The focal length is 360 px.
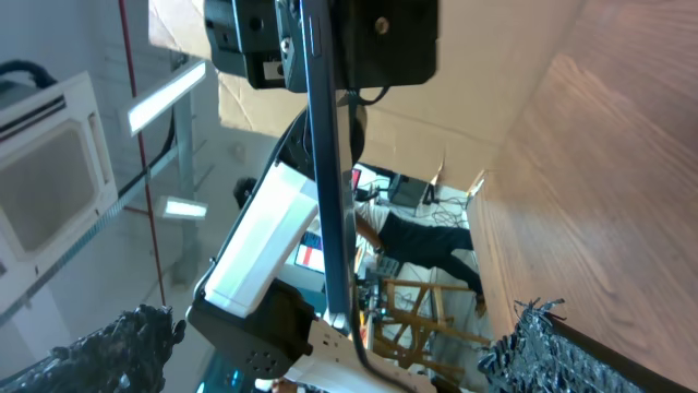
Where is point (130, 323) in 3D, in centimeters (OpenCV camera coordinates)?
(-4.8, 2.9, 7.8)

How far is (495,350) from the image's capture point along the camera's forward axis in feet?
1.891

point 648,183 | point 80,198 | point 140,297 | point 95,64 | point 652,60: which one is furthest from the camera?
point 140,297

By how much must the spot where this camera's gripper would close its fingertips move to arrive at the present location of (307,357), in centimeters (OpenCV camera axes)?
(-4.2, 14.2, 28.9)

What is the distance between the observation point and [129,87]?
337.2cm

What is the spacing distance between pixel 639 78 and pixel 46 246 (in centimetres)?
271.9

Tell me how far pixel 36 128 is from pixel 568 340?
96.45 inches

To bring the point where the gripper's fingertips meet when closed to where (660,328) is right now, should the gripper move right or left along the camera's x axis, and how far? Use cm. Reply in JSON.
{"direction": "right", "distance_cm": 31.3}

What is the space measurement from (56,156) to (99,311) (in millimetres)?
2391

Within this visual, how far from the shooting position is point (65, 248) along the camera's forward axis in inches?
86.96

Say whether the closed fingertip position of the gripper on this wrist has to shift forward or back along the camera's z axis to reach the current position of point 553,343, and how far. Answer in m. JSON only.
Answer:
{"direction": "back", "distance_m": 0.017}

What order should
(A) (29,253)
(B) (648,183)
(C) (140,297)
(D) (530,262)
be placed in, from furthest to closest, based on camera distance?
(C) (140,297), (A) (29,253), (D) (530,262), (B) (648,183)

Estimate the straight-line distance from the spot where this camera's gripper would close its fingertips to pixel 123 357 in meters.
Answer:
0.051

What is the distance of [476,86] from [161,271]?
196.29 inches

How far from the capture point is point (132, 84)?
10.917ft

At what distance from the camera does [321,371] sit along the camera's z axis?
0.392m

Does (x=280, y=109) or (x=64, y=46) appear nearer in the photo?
(x=280, y=109)

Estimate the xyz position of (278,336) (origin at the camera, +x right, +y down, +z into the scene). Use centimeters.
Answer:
(-7.0, 14.7, 36.7)

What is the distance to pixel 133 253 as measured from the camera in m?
4.055

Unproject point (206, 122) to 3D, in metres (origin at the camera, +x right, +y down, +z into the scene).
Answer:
(-1.805, -0.935, 4.581)

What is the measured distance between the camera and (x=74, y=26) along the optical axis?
2.665m

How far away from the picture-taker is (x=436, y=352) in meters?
3.011

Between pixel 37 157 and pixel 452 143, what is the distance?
2176mm

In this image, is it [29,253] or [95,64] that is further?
[95,64]

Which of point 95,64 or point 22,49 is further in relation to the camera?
point 95,64

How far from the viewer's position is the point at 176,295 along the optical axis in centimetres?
521.2

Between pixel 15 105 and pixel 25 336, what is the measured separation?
86.61 inches
